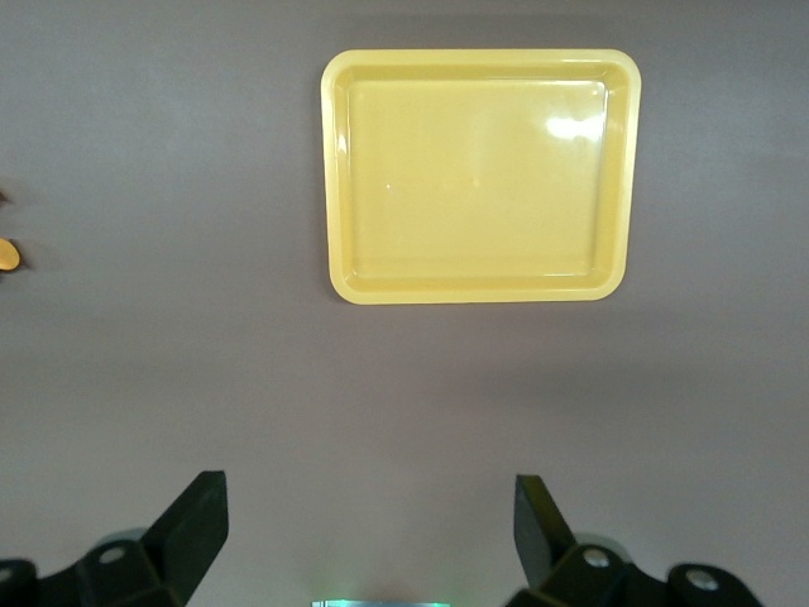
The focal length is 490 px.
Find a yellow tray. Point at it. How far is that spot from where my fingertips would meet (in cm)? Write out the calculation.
Where the fingertips would meet: at (375, 483), depth ≈ 16.4 cm
Yellow tray: at (480, 177), depth ≈ 55.0 cm
Ahead = object depth − fingertip depth = 55.0 − 16.4 = 38.6 cm
Right of the fingertips ≈ 9.3 cm
Down from the fingertips ≈ -20.4 cm
Straight-line distance = √(ahead² + right² + down²) = √(38.6² + 9.3² + (-20.4)²) = 44.6 cm
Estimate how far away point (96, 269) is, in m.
0.562
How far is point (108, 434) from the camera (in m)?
0.609
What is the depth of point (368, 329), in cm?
58.7
